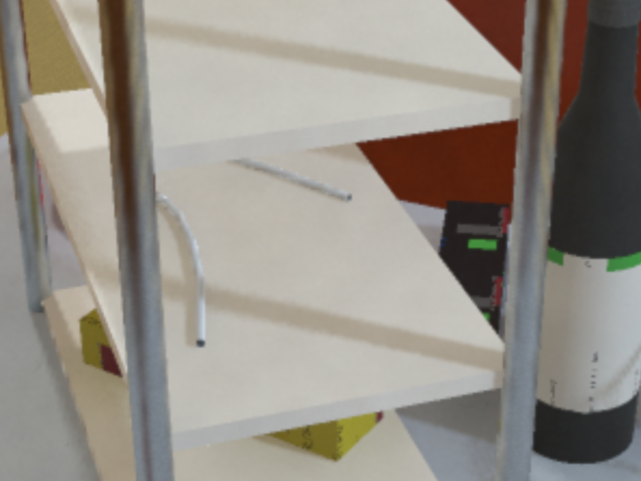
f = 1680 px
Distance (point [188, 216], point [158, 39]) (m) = 0.18
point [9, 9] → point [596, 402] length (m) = 0.45
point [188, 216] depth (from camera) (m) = 0.99
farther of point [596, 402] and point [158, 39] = point [596, 402]
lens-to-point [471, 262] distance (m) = 1.19
